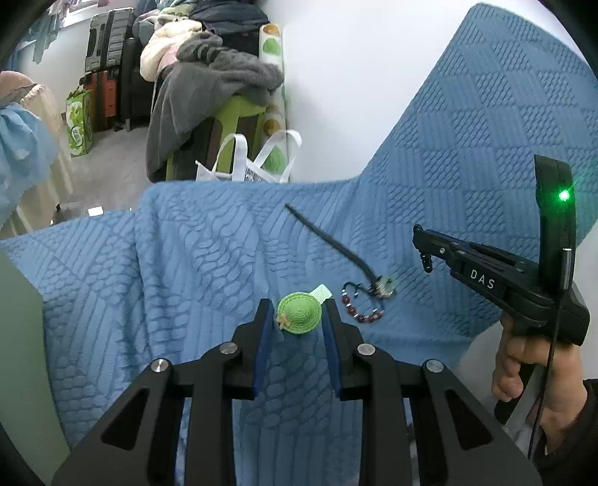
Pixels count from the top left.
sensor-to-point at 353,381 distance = 66 mm
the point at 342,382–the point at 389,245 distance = 286 mm
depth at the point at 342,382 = 66 mm
